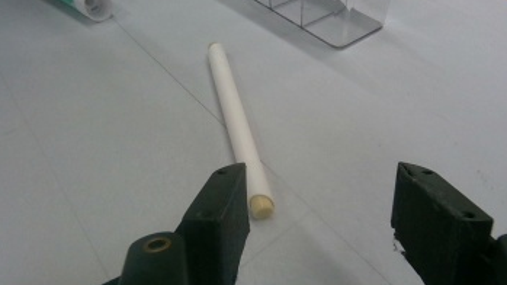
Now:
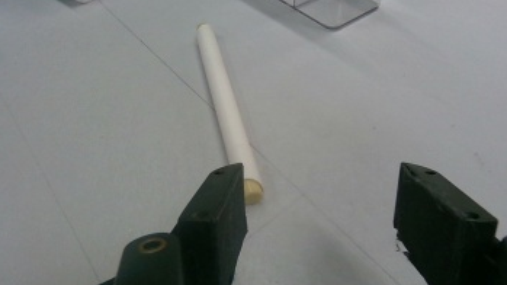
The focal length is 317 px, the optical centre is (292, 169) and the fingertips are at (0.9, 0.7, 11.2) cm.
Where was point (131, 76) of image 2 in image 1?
[145, 93]
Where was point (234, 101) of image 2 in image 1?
[245, 118]
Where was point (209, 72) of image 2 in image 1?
[220, 90]
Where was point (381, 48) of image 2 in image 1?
[385, 67]
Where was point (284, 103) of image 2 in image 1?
[292, 121]
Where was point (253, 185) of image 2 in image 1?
[264, 200]
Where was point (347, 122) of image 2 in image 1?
[354, 139]
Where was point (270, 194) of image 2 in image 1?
[281, 209]
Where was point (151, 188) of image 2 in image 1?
[166, 202]
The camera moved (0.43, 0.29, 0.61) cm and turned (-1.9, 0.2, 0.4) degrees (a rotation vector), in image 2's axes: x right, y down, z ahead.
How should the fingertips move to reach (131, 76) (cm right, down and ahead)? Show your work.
Match in image 1: (145, 93)
Lens distortion: small
Corrected for the turn = (145, 93) rotated by (1.9, -0.2, -0.4) degrees = (142, 83)
Parallax in x = 142 - 131 = 11 px
Pixels from centre = 142 - 292 = -150 px
Depth = (focal length * move right - pixels from centre * move ahead) / parallax = (317 * 0.43 - (-150) * 0.61) / 11 = (136.31 - (-91.5)) / 11 = 227.81 / 11 = 20.7 cm
Right of the camera = (x - centre x) * depth / focal length = (131 - 292) * 20.7 / 317 = -10.5 cm
Down from the camera = (y - centre y) * depth / focal length = (76 - 169) * 20.7 / 317 = -6.1 cm
Offset = (right, down, depth) - fingertips = (-10.5, -6.1, 20.7) - (0.9, 0.7, 11.2) = (-11.4, -6.8, 9.5) cm
Between the fingers? no
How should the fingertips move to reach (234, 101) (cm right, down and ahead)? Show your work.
Match in image 1: (245, 118)
Lens distortion: small
Corrected for the turn = (245, 118) rotated by (1.9, -0.2, -0.4) degrees = (243, 107)
Parallax in x = 243 - 234 = 9 px, too small to triangulate
Depth by eye ≈ 18.3 cm
Right of the camera = (x - centre x) * depth / focal length = (234 - 292) * 18.3 / 317 = -3.3 cm
Down from the camera = (y - centre y) * depth / focal length = (101 - 169) * 18.3 / 317 = -3.9 cm
Offset = (right, down, depth) - fingertips = (-3.3, -3.9, 18.3) - (0.9, 0.7, 11.2) = (-4.2, -4.6, 7.1) cm
Between the fingers? no
